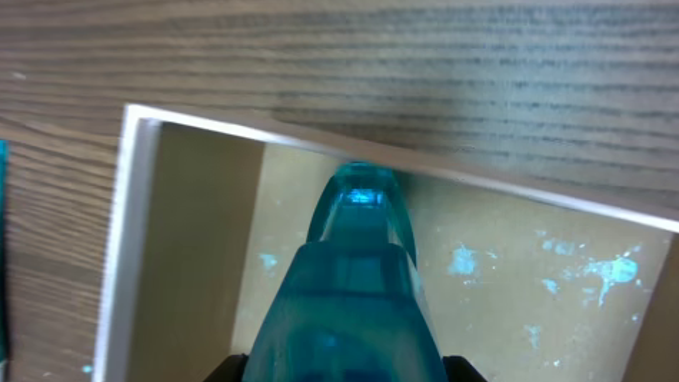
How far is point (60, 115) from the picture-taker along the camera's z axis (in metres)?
0.24

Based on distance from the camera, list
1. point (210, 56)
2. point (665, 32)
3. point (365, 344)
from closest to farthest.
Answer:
point (365, 344) → point (665, 32) → point (210, 56)

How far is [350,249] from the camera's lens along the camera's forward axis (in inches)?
3.09

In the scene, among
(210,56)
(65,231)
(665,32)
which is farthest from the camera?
(65,231)

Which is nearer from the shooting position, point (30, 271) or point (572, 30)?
point (572, 30)

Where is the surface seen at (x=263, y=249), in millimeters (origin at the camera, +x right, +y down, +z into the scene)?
(-37, 29, 226)

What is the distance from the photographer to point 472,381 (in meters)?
0.08

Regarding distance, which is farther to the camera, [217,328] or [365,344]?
[217,328]

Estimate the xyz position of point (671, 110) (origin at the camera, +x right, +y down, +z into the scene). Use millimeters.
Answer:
(135, -33, 189)

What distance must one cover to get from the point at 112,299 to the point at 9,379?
20.6 centimetres

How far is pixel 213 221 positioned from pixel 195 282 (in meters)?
0.02

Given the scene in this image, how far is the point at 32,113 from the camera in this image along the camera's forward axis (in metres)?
0.24

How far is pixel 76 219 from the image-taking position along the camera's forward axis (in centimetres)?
24.6

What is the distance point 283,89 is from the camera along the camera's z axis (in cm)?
21.8

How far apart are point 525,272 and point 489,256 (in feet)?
0.06

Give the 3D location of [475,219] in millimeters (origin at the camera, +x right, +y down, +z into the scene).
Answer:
(60, 13, 205)

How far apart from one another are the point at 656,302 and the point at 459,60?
13.2 centimetres

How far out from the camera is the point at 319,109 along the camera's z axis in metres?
0.22

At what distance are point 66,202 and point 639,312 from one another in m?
0.28

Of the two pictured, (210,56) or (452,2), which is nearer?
(452,2)

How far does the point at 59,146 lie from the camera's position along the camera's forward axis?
0.24 metres

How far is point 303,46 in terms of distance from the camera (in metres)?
0.21
